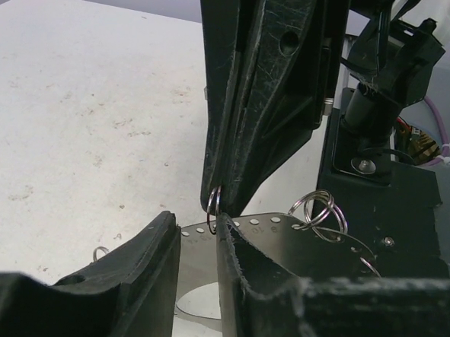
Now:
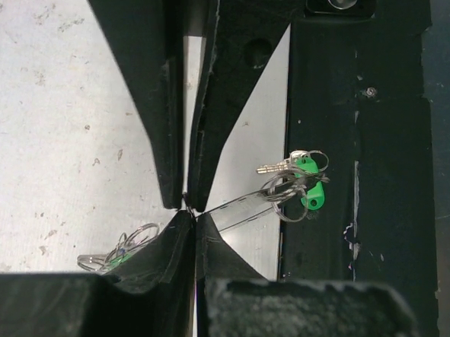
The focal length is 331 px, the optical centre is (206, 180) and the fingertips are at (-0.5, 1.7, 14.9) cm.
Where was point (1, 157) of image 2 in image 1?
[34, 210]
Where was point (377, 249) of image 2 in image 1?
out of view
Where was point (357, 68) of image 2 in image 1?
[375, 220]
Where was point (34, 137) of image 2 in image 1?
[72, 202]
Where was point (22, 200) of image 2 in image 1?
[33, 251]
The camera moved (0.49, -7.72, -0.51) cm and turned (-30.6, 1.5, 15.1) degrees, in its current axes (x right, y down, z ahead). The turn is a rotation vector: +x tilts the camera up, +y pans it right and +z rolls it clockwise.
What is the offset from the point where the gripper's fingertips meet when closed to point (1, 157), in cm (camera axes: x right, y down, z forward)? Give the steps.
Same point in image 1: (34, 210)
Lens distortion: small
Corrected for the turn = (34, 210) rotated by (30.6, -1.5, -15.1) degrees = (2, 76)
Shift in y = 76 − 157 = -81 px
Pixels from centre = 76 − 180 = -104 px
Depth = (focal length × move down − pixels from centre × move ahead) / shift = (331 × (-7.72) − (-104) × (-0.51)) / (-81) = (-2555.32 − 53.04) / (-81) = -2608.36 / (-81) = 32.2 cm
Right of the camera ≈ -20.3 cm
Down from the camera ≈ -2.2 cm
From the fingertips = (right, down, depth) − fingertips = (-20.3, -2.2, 32.2) − (-0.5, 1.7, 14.9) = (-19.8, -3.9, 17.3) cm
Between the fingers? no
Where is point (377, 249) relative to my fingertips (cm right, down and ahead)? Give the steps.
Same point in image 1: out of view, so can't triangulate
Depth ≈ 29.0 cm
Right of the camera = (x − centre x) × depth / focal length = (377 − 206) × 29.0 / 331 = 15.0 cm
Down from the camera = (y − centre y) × depth / focal length = (249 − 180) × 29.0 / 331 = 6.0 cm
From the fingertips = (right, down, depth) − fingertips = (15.0, 6.0, 29.0) − (-0.5, 1.7, 14.9) = (15.5, 4.3, 14.1) cm
Between the fingers? no
